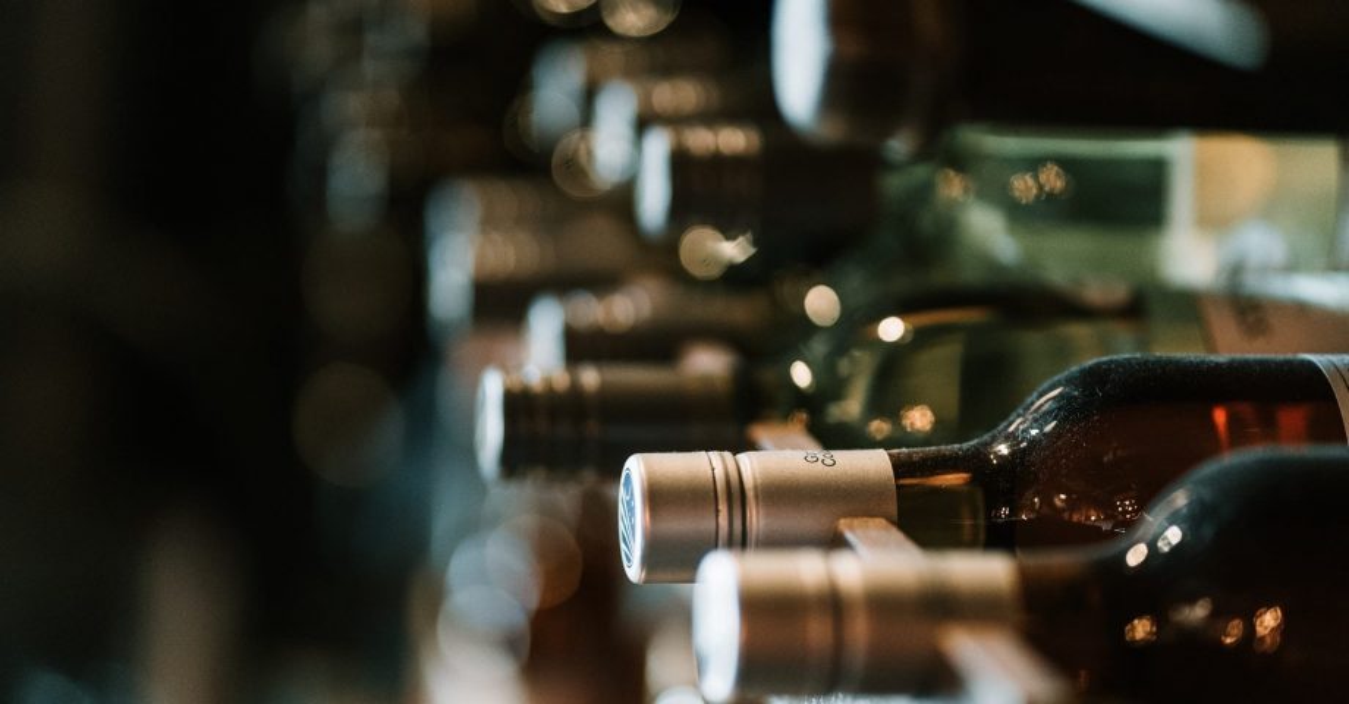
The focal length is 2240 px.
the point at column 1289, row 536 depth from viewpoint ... 368 mm
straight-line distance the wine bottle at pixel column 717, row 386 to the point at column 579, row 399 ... 35 mm
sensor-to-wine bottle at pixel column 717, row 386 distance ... 526 mm
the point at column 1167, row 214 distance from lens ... 599 mm
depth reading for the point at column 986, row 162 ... 642 mm
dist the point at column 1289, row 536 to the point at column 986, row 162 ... 287 mm
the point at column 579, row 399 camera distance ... 513 mm
